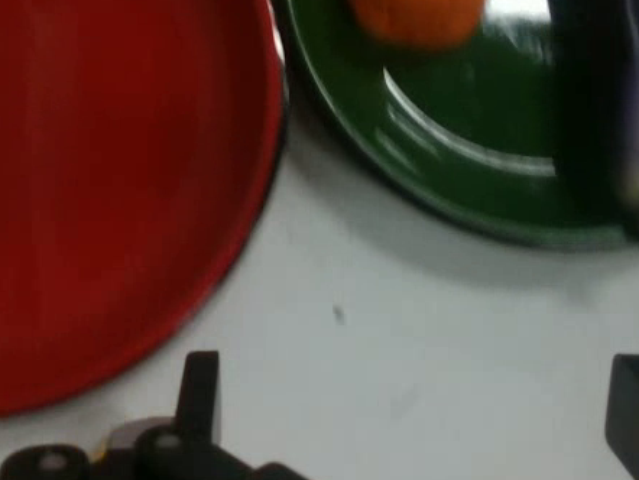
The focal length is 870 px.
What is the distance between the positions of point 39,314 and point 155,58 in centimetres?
11.2

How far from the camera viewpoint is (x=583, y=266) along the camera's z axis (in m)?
0.36

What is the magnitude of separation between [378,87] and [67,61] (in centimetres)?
12.6

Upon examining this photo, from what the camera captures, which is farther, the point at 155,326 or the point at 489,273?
the point at 489,273

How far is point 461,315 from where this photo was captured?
0.35 meters

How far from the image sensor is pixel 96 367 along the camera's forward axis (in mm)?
319

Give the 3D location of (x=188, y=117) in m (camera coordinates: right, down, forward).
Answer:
(-0.053, -0.049, 0.348)

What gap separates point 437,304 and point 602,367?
6.8 centimetres

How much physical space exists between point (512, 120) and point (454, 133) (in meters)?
0.02

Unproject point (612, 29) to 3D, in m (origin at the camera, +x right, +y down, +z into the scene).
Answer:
(0.109, -0.079, 0.336)

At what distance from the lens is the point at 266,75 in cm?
32.9

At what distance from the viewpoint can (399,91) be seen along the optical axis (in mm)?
354

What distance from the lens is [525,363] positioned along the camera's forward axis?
1.158ft

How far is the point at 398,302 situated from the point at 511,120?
0.283 ft

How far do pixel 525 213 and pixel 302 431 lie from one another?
12.0cm

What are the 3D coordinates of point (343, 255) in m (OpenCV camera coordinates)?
(0.010, 0.006, 0.352)

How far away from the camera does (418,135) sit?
350 mm

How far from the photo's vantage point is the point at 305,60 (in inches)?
12.86

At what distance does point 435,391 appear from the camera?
0.35 meters
